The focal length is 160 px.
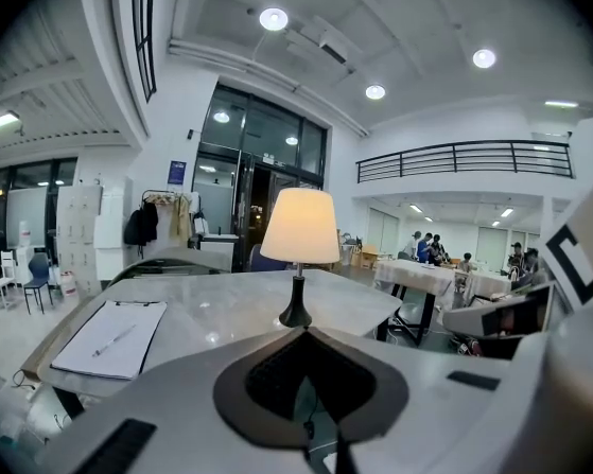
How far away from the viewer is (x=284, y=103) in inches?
150.08

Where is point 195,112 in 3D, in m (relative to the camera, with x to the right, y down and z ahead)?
(-2.139, -2.668, 2.657)

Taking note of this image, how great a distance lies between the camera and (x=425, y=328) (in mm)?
1369

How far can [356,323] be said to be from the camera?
1.415 feet

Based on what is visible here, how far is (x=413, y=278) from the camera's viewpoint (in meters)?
1.196

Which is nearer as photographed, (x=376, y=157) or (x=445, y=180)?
(x=445, y=180)

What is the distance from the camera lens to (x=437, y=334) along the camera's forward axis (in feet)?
4.104

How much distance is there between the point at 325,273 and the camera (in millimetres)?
1025

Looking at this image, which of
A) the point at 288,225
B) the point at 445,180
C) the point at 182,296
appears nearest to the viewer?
the point at 288,225

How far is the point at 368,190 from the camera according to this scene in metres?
4.832

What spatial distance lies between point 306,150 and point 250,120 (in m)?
1.773

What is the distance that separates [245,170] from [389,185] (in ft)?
13.110

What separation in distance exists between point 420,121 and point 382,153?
5.103 ft

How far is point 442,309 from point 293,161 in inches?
177.45

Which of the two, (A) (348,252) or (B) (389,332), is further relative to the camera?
(A) (348,252)

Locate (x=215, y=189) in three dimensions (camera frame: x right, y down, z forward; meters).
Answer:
(-1.774, -1.069, 3.300)

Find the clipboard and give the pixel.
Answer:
(110, 338)

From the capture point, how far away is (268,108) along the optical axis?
12.506 feet
